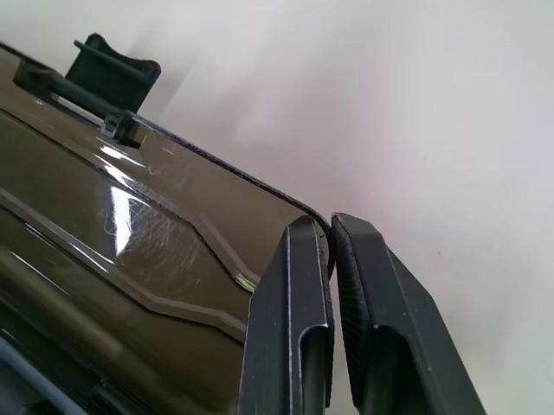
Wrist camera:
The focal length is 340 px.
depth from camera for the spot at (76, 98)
129 millimetres
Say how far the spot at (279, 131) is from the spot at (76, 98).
79 millimetres
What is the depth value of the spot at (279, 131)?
142 millimetres
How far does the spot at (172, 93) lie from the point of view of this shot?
155 millimetres
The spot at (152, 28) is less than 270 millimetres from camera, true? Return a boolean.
true
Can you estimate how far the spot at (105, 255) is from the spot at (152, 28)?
117 millimetres
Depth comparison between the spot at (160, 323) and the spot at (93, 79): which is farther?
the spot at (93, 79)
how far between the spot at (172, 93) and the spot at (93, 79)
35 millimetres
